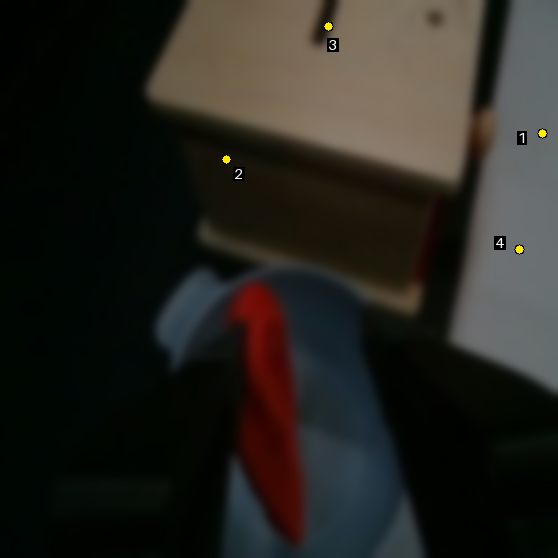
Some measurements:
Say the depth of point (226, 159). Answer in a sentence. The distance from the camera to point (226, 159) comes out to 24 cm.
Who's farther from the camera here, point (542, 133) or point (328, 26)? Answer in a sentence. When point (542, 133) and point (328, 26) are compared by camera distance, the farther is point (542, 133).
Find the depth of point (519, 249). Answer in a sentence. The camera sees point (519, 249) at a depth of 29 cm.
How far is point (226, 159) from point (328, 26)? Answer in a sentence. Measured in 3D, the distance from point (226, 159) to point (328, 26) is 8 cm.
